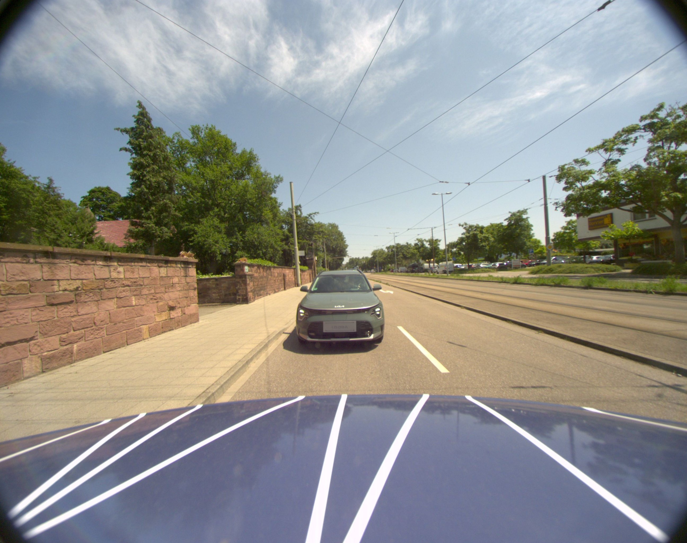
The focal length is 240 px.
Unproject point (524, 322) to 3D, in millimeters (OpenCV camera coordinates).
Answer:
(5012, 1330, 6722)

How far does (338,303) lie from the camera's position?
16.3 feet

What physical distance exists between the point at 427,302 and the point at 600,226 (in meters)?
29.2

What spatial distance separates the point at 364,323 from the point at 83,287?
5056 mm

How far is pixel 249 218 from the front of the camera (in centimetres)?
3554

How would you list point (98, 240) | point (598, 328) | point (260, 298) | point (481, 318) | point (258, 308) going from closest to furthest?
point (598, 328)
point (481, 318)
point (258, 308)
point (260, 298)
point (98, 240)

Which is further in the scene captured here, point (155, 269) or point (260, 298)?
point (260, 298)

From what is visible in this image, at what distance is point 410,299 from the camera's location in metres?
13.1

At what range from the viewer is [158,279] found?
6.08 metres

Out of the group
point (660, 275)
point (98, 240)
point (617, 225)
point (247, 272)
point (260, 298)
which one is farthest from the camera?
point (617, 225)

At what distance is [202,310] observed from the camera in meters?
11.5

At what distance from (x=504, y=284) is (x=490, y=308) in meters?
9.60

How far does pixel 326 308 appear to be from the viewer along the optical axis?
4693mm

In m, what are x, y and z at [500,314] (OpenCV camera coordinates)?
(5.06, 1.31, 7.87)

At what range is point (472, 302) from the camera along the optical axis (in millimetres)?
10385

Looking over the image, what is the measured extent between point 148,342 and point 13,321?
243 cm

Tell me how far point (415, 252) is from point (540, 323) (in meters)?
60.0

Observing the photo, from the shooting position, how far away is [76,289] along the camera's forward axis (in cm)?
420

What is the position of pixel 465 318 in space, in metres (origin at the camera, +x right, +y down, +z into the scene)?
(4.02, 1.46, 8.01)

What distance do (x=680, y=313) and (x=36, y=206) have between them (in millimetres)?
45629

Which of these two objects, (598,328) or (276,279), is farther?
(276,279)

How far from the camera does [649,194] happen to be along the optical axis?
1554 centimetres

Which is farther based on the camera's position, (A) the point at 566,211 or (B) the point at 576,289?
(A) the point at 566,211
